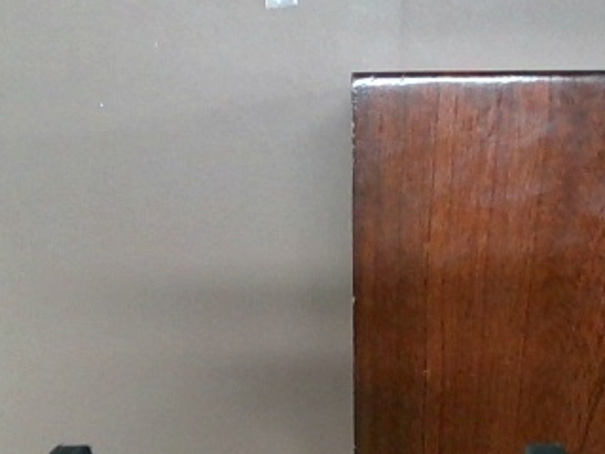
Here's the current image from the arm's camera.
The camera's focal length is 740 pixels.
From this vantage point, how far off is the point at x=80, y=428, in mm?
The camera is 623 mm from the point at x=80, y=428.
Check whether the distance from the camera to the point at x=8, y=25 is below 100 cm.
yes
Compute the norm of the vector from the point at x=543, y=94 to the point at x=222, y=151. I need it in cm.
Somewhere around 28.8 cm.
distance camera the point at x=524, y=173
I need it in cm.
Somewhere near 35.8 cm.
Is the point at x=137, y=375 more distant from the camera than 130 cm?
no
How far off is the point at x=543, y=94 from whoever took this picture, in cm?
About 35.1 cm.
